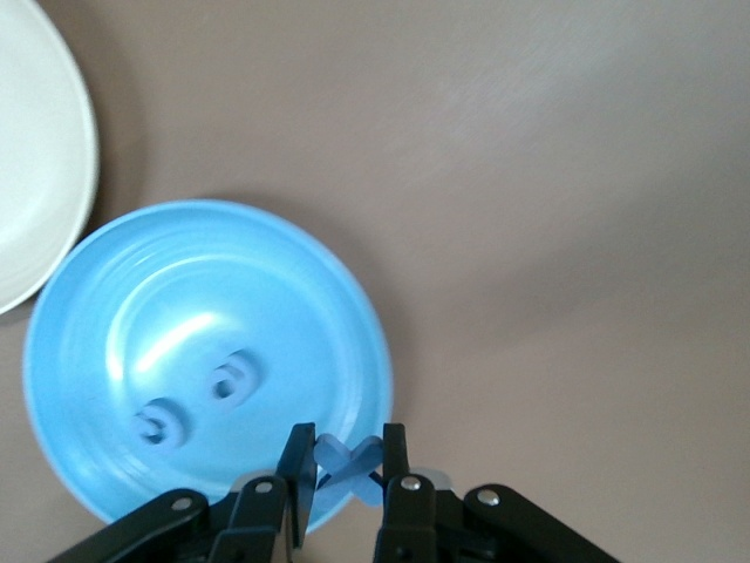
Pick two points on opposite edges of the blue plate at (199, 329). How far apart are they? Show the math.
Real size ≈ 19.4 cm
Opposite edges: (29, 414), (357, 284)
Apparent size = √((357 - 29)² + (414 - 284)²) = 353 px
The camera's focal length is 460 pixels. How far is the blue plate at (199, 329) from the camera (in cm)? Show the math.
Depth = focal length × real size / apparent size = 460 × 19.4 / 353 = 25.3 cm
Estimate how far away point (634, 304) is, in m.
0.254
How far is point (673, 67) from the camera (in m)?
0.237
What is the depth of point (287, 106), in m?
0.246
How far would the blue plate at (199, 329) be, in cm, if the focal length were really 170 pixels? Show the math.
Depth = focal length × real size / apparent size = 170 × 19.4 / 353 = 9.3 cm
